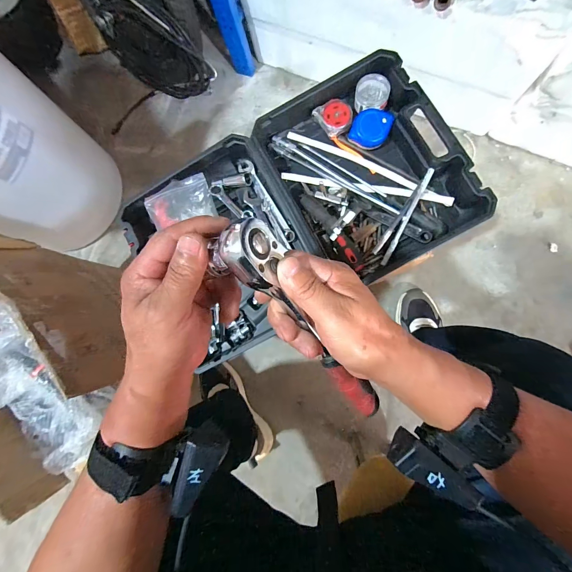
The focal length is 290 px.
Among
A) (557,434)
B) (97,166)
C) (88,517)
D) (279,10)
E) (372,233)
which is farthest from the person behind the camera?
(97,166)

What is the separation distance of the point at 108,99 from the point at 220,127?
1.107 ft

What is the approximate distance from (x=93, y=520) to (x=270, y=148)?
552 mm

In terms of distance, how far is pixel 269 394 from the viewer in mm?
752

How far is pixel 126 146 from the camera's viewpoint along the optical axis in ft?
2.75

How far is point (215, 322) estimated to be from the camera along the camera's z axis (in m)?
0.52

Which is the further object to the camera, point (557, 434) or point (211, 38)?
point (211, 38)

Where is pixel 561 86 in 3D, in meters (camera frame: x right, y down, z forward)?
(0.562, -0.407, 0.563)

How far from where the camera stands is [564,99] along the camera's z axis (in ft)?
1.90

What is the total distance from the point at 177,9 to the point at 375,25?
443 millimetres

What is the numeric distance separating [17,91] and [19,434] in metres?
0.67

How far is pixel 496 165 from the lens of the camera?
73.4 centimetres

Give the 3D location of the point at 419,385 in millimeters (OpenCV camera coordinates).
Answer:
(96, 72, 208)

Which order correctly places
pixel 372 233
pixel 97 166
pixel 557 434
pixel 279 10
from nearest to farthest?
pixel 557 434, pixel 372 233, pixel 279 10, pixel 97 166

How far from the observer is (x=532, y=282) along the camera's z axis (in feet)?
2.28

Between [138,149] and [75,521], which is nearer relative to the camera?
[75,521]

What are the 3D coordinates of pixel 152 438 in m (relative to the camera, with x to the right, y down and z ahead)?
(-0.102, 0.118, 0.231)

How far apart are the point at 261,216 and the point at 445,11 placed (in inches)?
19.85

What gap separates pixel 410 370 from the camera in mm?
205

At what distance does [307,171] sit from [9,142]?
519 millimetres

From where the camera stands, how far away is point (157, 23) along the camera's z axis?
27.50 inches

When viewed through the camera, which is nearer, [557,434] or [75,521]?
[557,434]

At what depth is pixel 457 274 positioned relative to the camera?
2.321 feet
